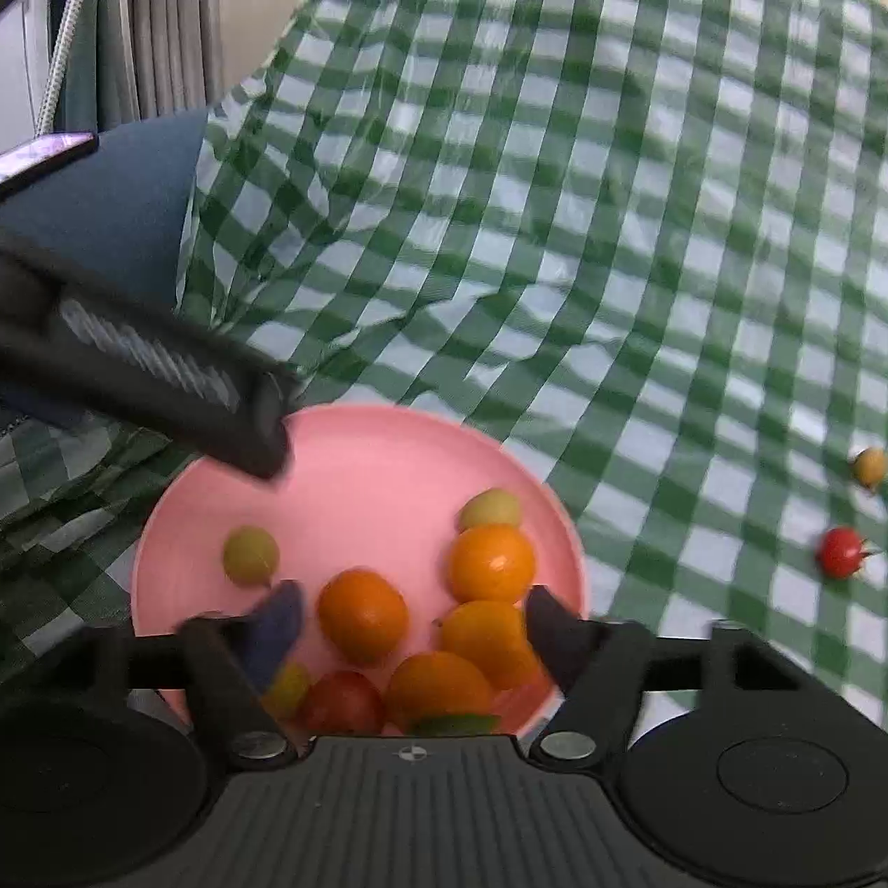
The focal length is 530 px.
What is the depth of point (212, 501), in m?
0.243
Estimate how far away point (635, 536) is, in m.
0.263
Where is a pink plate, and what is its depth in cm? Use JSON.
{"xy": [349, 450], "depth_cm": 27.7}
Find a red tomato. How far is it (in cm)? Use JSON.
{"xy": [842, 553], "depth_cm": 23.1}
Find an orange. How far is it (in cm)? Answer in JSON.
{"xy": [363, 615], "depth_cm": 19.3}
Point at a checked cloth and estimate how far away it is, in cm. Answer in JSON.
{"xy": [630, 244], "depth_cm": 40.1}
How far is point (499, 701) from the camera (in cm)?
17.9
